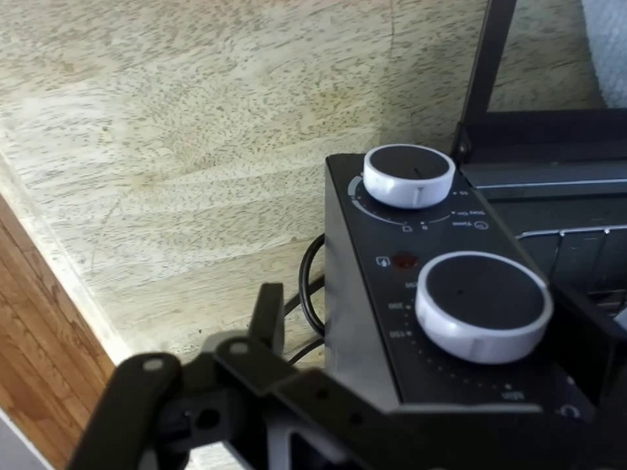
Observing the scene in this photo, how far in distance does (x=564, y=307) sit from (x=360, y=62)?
17.6 centimetres

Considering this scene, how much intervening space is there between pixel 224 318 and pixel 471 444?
26.7cm

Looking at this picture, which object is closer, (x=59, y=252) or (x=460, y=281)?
(x=460, y=281)

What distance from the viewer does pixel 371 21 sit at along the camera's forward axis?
25.5 cm

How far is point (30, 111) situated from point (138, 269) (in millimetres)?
109

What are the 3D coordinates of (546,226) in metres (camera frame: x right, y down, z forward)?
(0.124, -0.005, 0.252)

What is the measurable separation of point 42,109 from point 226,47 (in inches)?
4.04

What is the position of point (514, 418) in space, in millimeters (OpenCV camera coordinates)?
(39, 36, 93)

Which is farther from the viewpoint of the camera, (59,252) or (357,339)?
(59,252)

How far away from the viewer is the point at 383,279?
182 mm

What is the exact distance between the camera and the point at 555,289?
151 millimetres

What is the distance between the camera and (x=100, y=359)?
1.419 m

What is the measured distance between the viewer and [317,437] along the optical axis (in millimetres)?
83

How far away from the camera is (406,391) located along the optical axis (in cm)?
14.2

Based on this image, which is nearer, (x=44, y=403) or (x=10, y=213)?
(x=10, y=213)

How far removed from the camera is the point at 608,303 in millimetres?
261

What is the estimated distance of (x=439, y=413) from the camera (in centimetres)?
9.5
